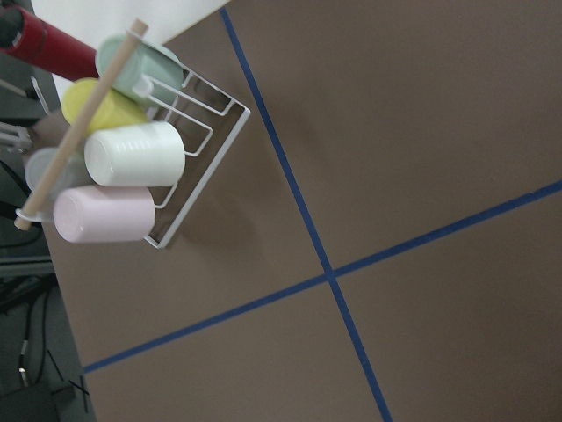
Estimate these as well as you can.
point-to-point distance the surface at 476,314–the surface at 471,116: 21.5 cm.
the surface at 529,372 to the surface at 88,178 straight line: 50.7 cm.
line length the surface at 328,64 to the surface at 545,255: 32.3 cm.
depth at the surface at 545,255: 41.9 cm.
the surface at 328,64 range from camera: 50.3 cm.
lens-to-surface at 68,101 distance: 42.6 cm.
